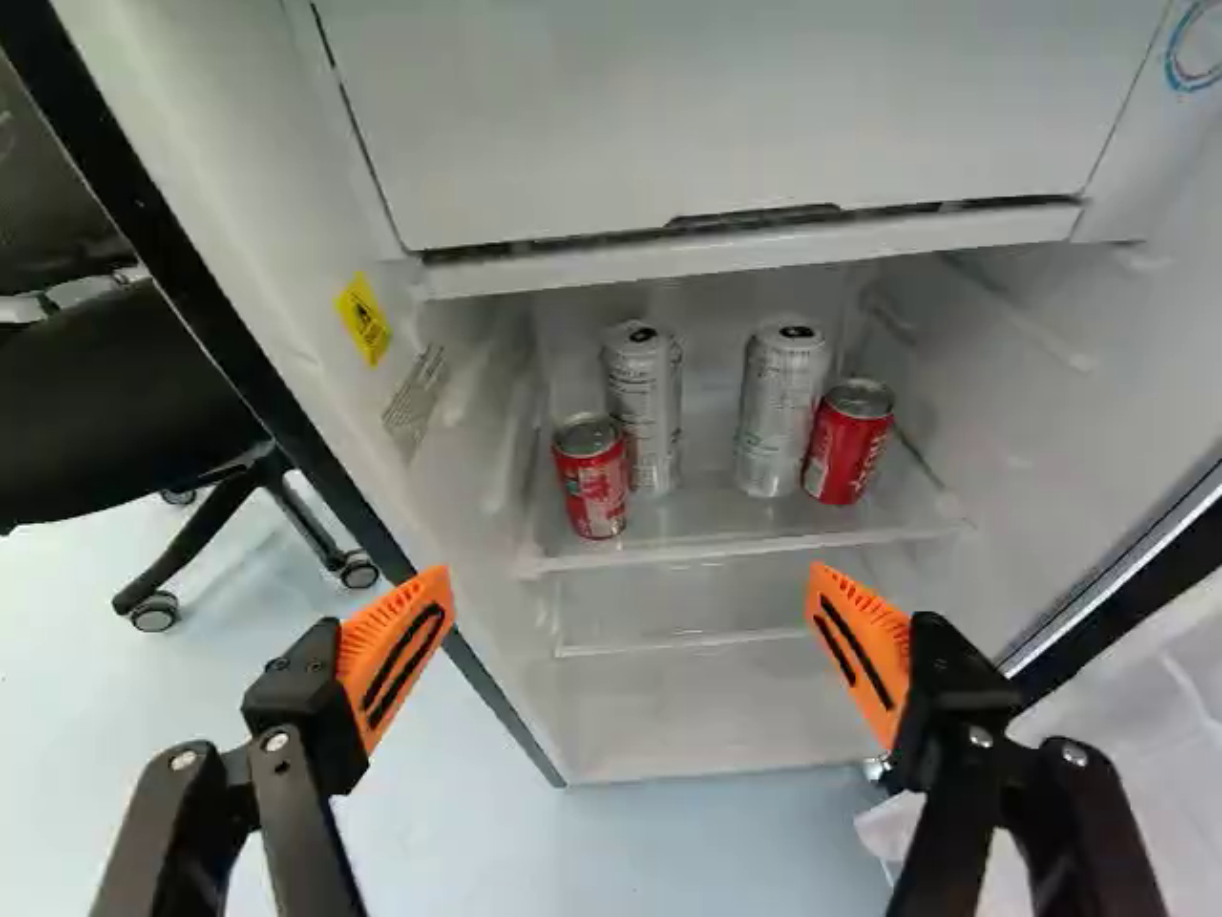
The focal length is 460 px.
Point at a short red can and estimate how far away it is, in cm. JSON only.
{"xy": [590, 482], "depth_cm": 36.3}
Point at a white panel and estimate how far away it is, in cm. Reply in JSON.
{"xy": [728, 115], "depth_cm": 18.7}
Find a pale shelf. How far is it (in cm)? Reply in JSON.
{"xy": [709, 516], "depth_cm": 42.9}
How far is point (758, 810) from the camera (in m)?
0.557
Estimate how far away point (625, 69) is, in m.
0.174
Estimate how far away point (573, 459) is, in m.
0.350
